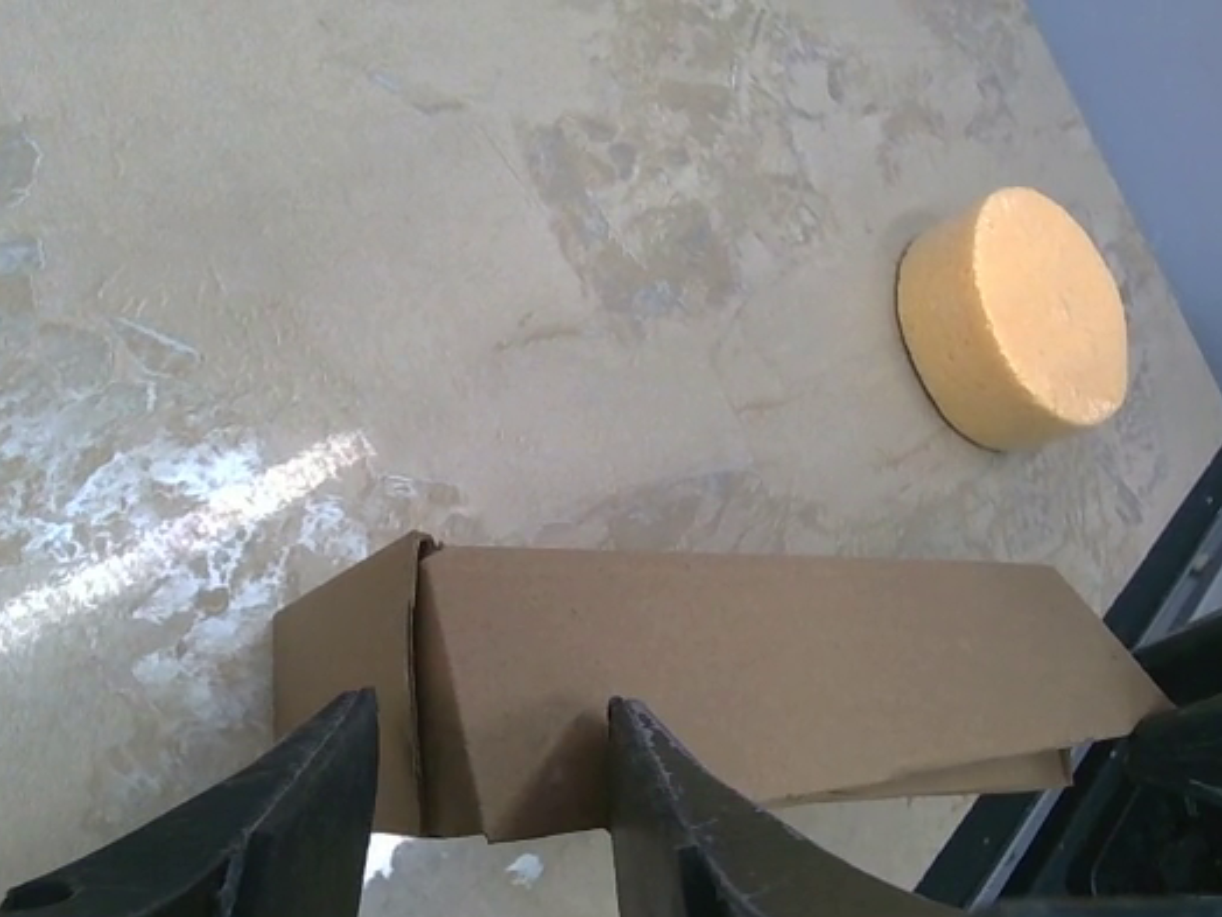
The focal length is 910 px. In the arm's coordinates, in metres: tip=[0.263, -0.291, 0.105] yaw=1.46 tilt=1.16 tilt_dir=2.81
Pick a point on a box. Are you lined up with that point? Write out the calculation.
Box: at (759, 666)
Where the gripper would land if it went straight down: (489, 717)
Error right in the image ≈ 0.054 m
Error up in the image ≈ 0.012 m
Image right, in the arm's axes = (cos(yaw), sin(yaw)) = (cos(1.46), sin(1.46)) = (0.111, 0.994)
Image up, in the arm's axes = (-sin(yaw), cos(yaw)) = (-0.994, 0.111)
Move = error right · image right + error up · image up = 0.054 · (0.111, 0.994) + 0.012 · (-0.994, 0.111) = (-0.006, 0.055) m
Goal = tip + move = (0.263, -0.291) + (-0.006, 0.055) = (0.257, -0.236) m
Length of the move = √((-0.006)² + 0.055²) = 0.055 m
Lined up (within 0.02 m)? 0.055 ≥ 0.02, so no
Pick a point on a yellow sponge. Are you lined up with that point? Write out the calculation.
Yellow sponge: at (1015, 316)
Where the gripper would land if it went straight down: (489, 717)
Error right in the image ≈ 0.253 m
Error up in the image ≈ 0.174 m
Image right, in the arm's axes = (cos(yaw), sin(yaw)) = (cos(1.46), sin(1.46)) = (0.111, 0.994)
Image up, in the arm's axes = (-sin(yaw), cos(yaw)) = (-0.994, 0.111)
Move = error right · image right + error up · image up = 0.253 · (0.111, 0.994) + 0.174 · (-0.994, 0.111) = (-0.145, 0.271) m
Goal = tip + move = (0.263, -0.291) + (-0.145, 0.271) = (0.118, -0.020) m
Length of the move = √((-0.145)² + 0.271²) = 0.307 m
Lined up (within 0.02 m)? 0.307 ≥ 0.02, so no
